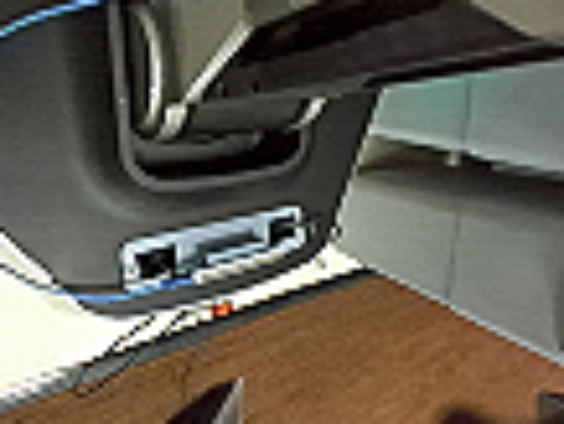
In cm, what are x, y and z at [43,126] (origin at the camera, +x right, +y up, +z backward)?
(-20.0, 7.2, -40.6)

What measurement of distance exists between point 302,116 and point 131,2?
7.41 inches

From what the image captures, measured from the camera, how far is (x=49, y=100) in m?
0.406

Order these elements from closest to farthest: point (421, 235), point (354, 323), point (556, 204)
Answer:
point (556, 204) < point (421, 235) < point (354, 323)

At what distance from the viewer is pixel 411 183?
941 millimetres

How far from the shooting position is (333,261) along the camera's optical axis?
43.97 inches

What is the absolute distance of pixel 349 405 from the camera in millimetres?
1264

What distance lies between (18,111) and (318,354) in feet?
3.079

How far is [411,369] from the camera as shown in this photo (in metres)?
1.407

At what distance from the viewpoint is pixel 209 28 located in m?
0.354

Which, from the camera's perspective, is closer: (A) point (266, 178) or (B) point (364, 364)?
(A) point (266, 178)

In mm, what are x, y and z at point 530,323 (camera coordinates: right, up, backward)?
(399, -179, -739)

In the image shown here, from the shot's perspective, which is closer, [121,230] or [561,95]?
[121,230]

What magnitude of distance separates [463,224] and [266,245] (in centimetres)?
43.6

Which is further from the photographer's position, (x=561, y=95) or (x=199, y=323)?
(x=199, y=323)

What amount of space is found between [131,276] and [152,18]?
0.241 metres

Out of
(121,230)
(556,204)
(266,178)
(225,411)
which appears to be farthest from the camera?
(556,204)

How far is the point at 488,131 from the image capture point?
0.738 meters

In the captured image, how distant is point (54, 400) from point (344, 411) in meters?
0.739

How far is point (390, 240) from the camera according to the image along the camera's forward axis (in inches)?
38.06

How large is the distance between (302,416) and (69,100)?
98.8cm

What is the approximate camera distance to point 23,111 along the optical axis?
39.7 cm

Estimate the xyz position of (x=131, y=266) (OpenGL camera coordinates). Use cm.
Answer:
(-14.5, -5.3, -46.6)
